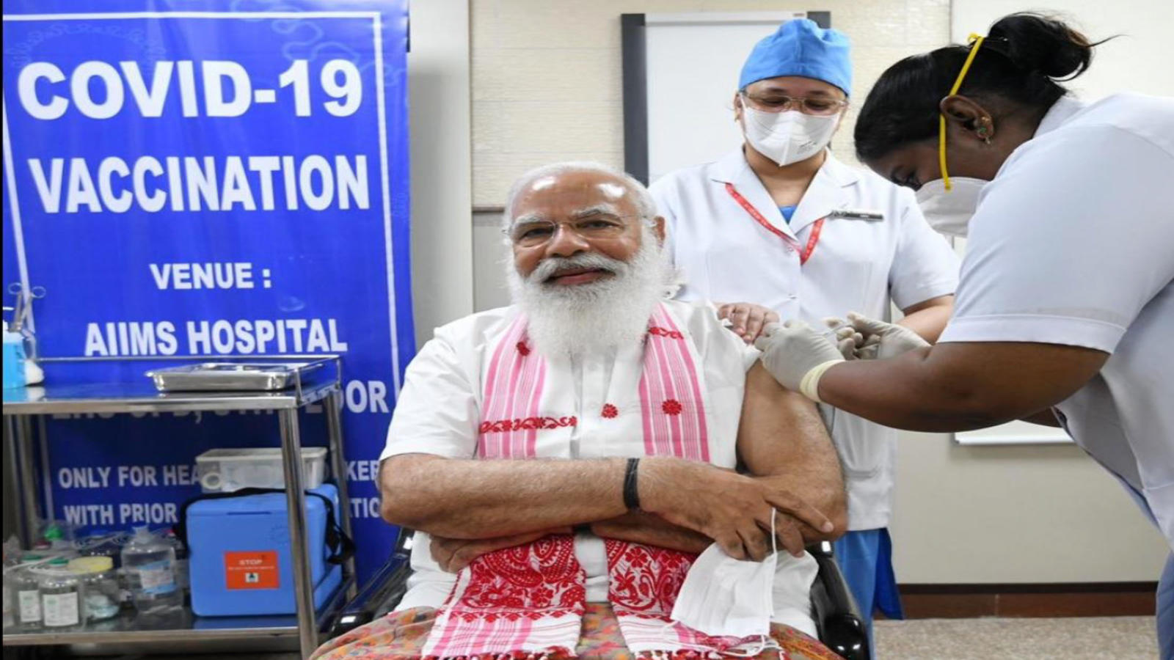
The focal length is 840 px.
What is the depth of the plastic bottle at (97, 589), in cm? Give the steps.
Edges: (88, 555), (103, 620)
Real size ~ 20.0 cm
Apparent size = sqrt((103 - 88)**2 + (620 - 555)**2) = 67 px
Depth = focal length * real size / apparent size = 840 * 20.0 / 67 = 250.7 cm
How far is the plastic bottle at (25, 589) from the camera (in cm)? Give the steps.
Edges: (21, 559), (27, 627)
Real size ~ 20.2 cm
Apparent size = sqrt((27 - 21)**2 + (627 - 559)**2) = 68 px
Depth = focal length * real size / apparent size = 840 * 20.2 / 68 = 249.5 cm
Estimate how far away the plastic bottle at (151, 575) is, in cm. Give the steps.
Edges: (144, 526), (144, 613)
Real size ~ 26.5 cm
Apparent size = 613 - 526 = 87 px
Depth = focal length * real size / apparent size = 840 * 26.5 / 87 = 255.9 cm
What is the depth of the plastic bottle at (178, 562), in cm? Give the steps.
Edges: (174, 531), (181, 591)
Real size ~ 19.0 cm
Apparent size = sqrt((181 - 174)**2 + (591 - 531)**2) = 60 px
Depth = focal length * real size / apparent size = 840 * 19.0 / 60 = 266.0 cm
